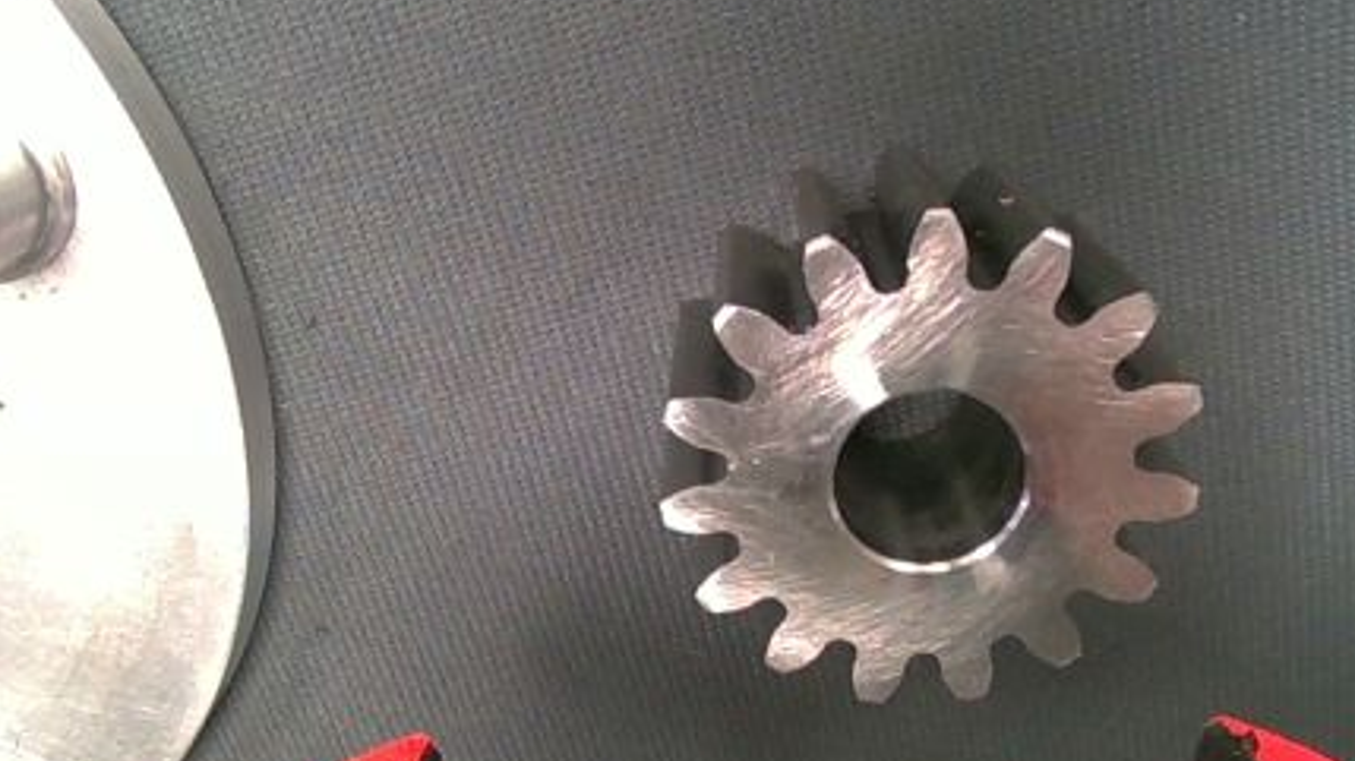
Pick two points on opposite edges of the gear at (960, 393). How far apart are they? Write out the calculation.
Physical span ≈ 3.6 cm
Edges: (842, 640), (1039, 230)
Apparent span = sqrt((1039 - 842)^2 + (640 - 230)^2) = 455 px
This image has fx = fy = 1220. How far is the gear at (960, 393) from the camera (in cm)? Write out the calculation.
Distance = focal length * physical span / apparent span = 1220 * 3.6 / 455 = 9.7 cm
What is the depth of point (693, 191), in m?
0.110
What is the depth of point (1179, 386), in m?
0.091
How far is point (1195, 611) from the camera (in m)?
0.128
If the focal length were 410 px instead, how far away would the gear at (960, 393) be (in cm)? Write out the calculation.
Distance = focal length * physical span / apparent span = 410 * 3.6 / 455 = 3.2 cm
